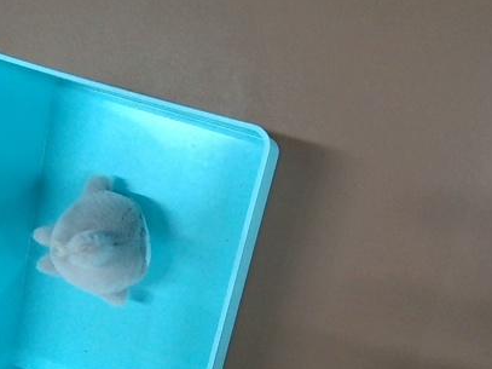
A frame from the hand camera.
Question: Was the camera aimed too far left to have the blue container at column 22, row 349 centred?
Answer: no

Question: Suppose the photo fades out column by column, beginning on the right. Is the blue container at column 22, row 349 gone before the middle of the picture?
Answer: no

